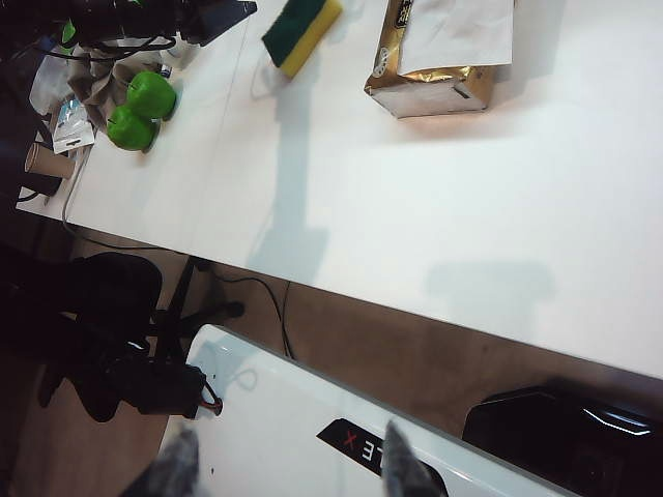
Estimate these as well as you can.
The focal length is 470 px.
Question: distance camera the paper cup at pixel 47,159
Report lengths in cm.
Answer: 129.9cm

Question: How far is the spot at pixel 390,61 from me, looking through this camera (cm)?
Answer: 39.0cm

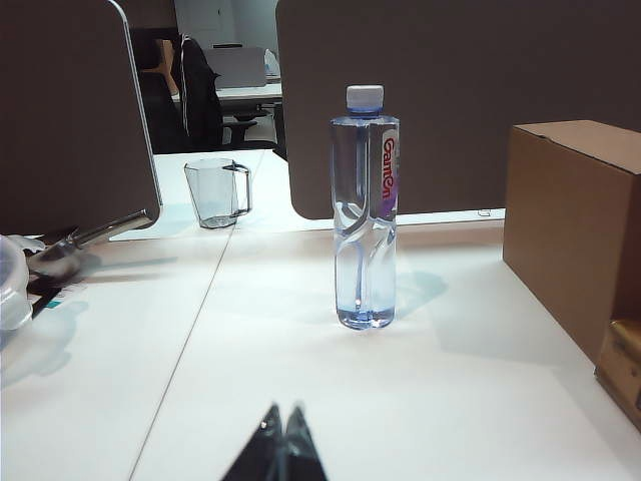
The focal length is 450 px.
Question: distance camera the spot at pixel 480,248
Report lengths in cm.
Answer: 64.7cm

Question: How far is the spot at pixel 119,66 from me, looking through this camera (cm)?
Answer: 61.9cm

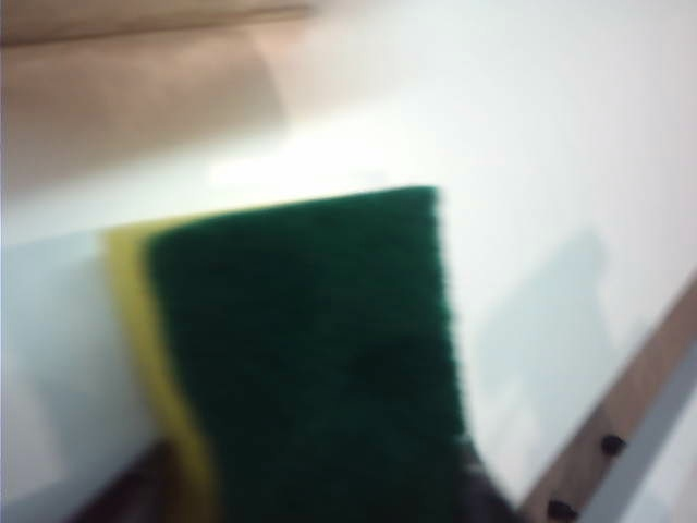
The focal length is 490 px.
Question: distance camera the spot at pixel 564,38
Report lengths in cm.
Answer: 20.0cm

Question: How far is the spot at pixel 514,194 from me, looking through this camera (cm)?
Answer: 18.0cm

